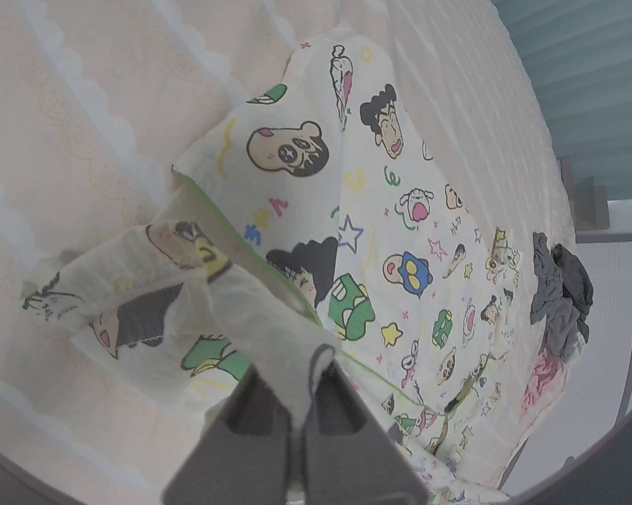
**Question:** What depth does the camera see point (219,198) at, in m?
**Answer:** Maybe 0.130 m.

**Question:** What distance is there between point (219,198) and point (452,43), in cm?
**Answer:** Close to 47.4 cm.

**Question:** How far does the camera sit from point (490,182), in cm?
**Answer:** I'd say 37.5 cm.

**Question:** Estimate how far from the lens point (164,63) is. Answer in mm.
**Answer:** 114 mm, roughly.

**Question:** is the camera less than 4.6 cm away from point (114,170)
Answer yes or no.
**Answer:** no

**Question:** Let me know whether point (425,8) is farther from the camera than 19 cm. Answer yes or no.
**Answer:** yes

